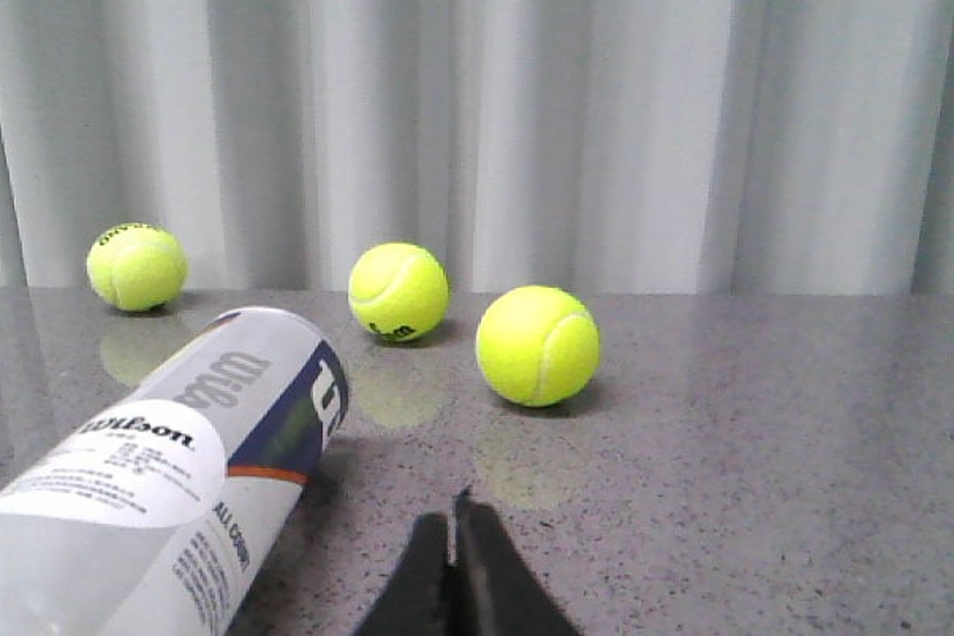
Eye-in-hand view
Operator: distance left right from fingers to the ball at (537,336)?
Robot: 0.044 meters right, roughly.
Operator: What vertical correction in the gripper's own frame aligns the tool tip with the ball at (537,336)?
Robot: It's 0.062 meters down.
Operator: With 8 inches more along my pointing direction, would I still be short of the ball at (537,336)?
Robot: yes
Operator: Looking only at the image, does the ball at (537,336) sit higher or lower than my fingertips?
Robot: In the image, the ball at (537,336) appears higher than the fingertips.
